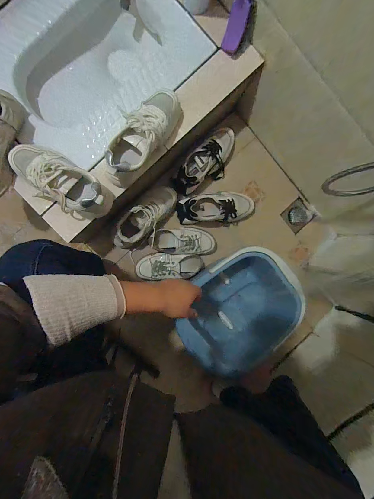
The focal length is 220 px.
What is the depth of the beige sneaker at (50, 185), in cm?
51.4
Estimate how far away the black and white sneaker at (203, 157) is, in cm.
73.9
